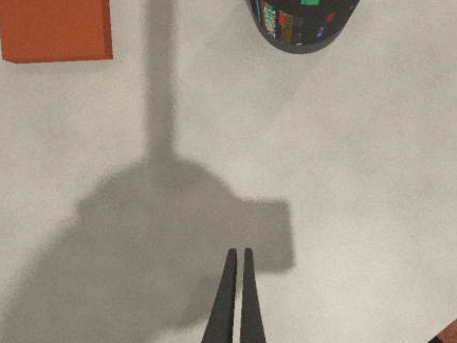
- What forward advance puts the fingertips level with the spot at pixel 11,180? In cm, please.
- About 4.5 cm.
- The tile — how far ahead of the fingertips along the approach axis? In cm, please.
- About 8.0 cm.
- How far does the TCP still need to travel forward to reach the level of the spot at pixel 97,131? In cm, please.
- About 5.7 cm.
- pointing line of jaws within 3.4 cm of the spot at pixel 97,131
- No.
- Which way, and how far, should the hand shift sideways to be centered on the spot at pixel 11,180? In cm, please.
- 12.7 cm to the left.
